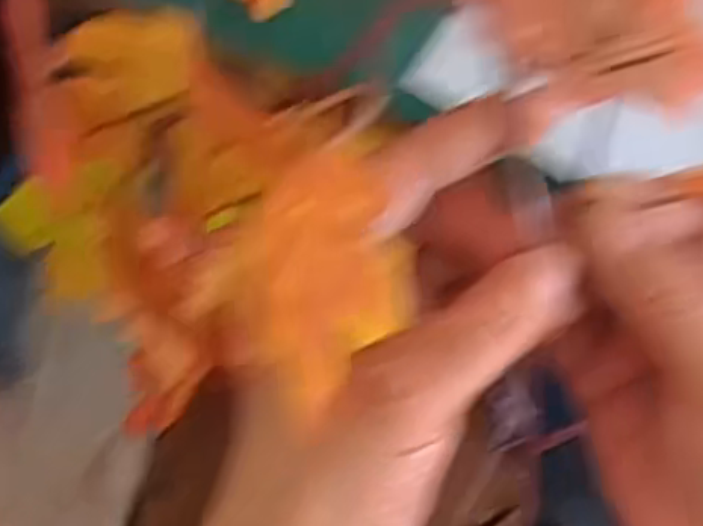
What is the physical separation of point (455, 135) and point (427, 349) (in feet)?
0.180

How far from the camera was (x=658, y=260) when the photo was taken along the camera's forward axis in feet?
0.818

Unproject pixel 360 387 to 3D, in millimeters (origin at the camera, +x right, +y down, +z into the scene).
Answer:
(2, 30, 234)

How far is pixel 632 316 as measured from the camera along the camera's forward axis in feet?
0.823

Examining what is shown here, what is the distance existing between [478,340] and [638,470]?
0.075m

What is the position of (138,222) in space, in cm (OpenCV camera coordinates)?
(-7.2, -1.4, 33.5)

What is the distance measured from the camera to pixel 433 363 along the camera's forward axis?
0.238 m

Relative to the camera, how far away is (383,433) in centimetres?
23.5

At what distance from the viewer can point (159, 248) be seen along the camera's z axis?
331mm

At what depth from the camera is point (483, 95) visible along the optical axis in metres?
0.247

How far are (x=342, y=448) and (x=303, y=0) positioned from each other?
0.587 ft

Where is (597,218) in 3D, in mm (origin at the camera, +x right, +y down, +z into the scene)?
(64, -12, 253)

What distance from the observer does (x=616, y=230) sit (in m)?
0.252

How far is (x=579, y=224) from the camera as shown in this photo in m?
0.252

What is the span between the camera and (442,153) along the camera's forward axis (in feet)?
0.814
